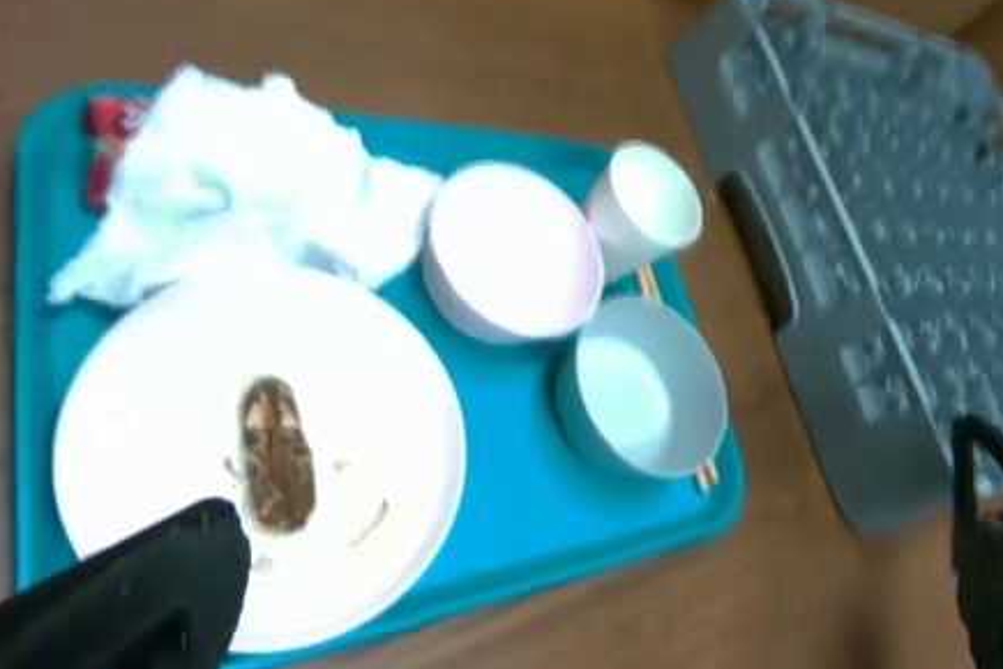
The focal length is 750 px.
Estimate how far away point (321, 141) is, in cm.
41.5
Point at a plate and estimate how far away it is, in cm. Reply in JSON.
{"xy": [293, 326], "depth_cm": 39.1}
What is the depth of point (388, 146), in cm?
49.1
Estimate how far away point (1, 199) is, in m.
0.356
